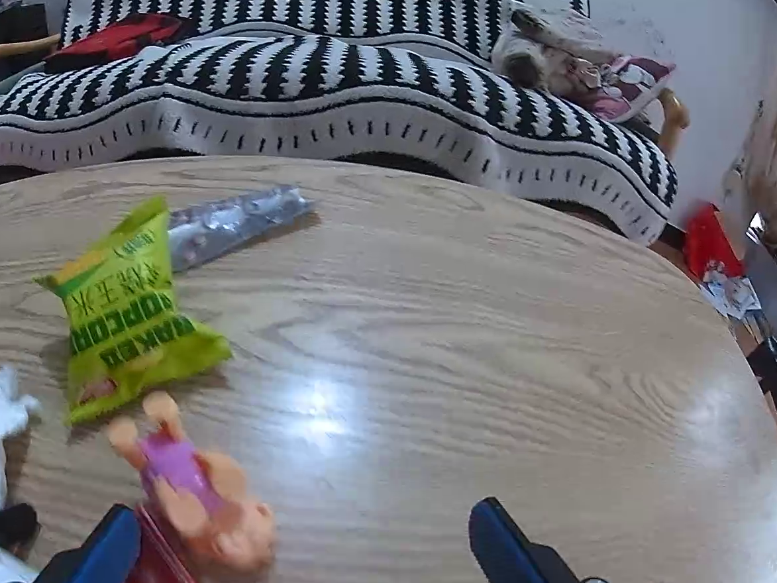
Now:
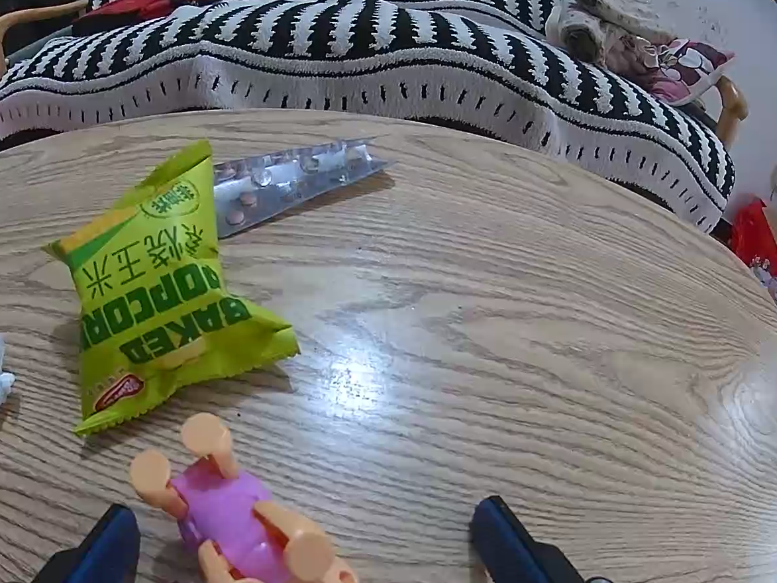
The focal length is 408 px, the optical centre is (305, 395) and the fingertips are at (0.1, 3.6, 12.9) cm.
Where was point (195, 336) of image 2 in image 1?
[154, 345]
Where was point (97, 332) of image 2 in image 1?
[82, 342]
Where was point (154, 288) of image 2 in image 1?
[125, 310]
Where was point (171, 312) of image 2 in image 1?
[137, 327]
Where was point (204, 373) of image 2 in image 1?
[162, 376]
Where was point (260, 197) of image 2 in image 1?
[209, 237]
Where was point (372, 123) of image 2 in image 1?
[307, 167]
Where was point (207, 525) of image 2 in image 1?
[162, 467]
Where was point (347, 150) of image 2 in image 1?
[282, 194]
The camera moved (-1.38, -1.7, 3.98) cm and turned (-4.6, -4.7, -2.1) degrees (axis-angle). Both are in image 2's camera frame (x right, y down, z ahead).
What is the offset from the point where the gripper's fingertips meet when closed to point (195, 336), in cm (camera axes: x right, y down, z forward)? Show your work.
In image 1: (154, 345)
Lens distortion: small
Corrected for the turn = (154, 345) rotated by (4.6, 4.7, 2.1) degrees = (192, 308)
Parallax in y = 308 − 336 = -28 px
Pixels from centre = 308 − 395 = -87 px
Depth = (focal length × move down − pixels from centre × move ahead) / parallax = (408 × (-1.7) − (-87) × 3.98) / (-28) = (-693.6 − (-346.26)) / (-28) = -347.34 / (-28) = 12.4 cm
Right of the camera ≈ -3.5 cm
Down from the camera ≈ -1.9 cm
Offset = (right, down, depth) − fingertips = (-3.5, -1.9, 12.4) − (0.1, 3.6, 12.9) = (-3.6, -5.5, -0.5) cm
Between the fingers? no
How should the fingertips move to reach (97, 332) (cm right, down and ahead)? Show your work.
In image 1: (82, 342)
Lens distortion: too large to triangulate
Estimated depth ≈ 11.1 cm
Right of the camera ≈ -6.3 cm
Down from the camera ≈ -1.9 cm
Offset = (right, down, depth) − fingertips = (-6.3, -1.9, 11.1) − (0.1, 3.6, 12.9) = (-6.4, -5.5, -1.8) cm
Between the fingers? no
